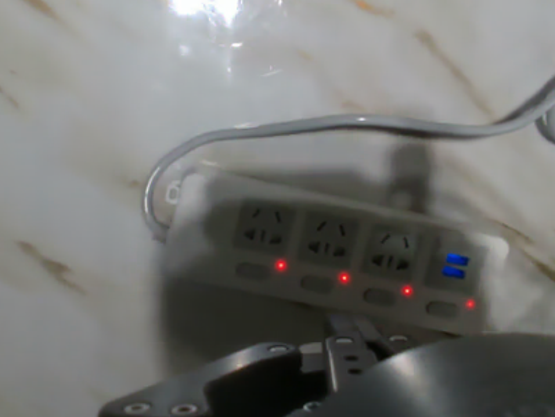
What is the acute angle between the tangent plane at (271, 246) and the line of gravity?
89°.
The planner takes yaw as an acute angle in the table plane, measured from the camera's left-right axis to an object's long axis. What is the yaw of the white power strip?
13°.
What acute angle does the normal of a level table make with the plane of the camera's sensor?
76°.
